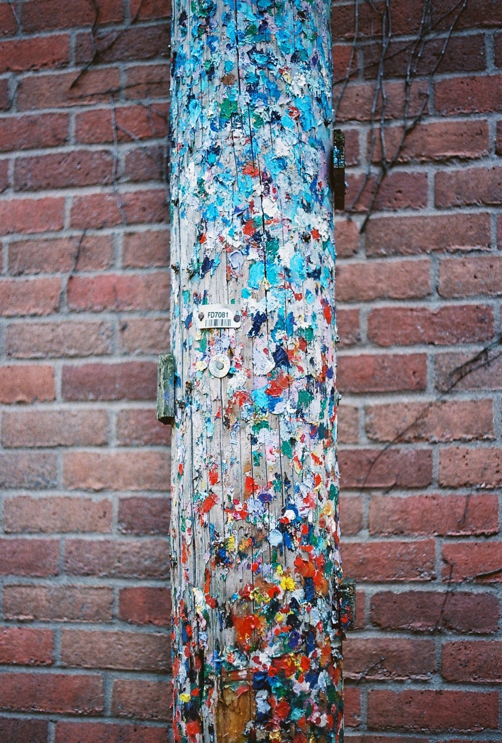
(1) How far does the red brick @ <431, 421> lie from the point of view of this shot? Round it.
Solution: approx. 4ft
(2) Camera distance of pixel <95, 171>? Round it.
Solution: approx. 4ft
(3) In this photo, does pixel <375, 305> lie less than 8.7ft from the point the shot was taken from?
Solution: yes
(4) Estimate depth: pixel <97, 110>. Round it.
Solution: approx. 4ft
(5) How far is pixel <97, 110> to pixel <375, 305>? Round it.
Solution: approx. 2ft
